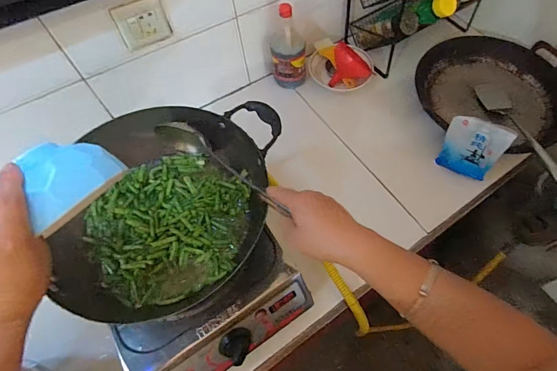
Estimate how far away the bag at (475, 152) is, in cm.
78.3
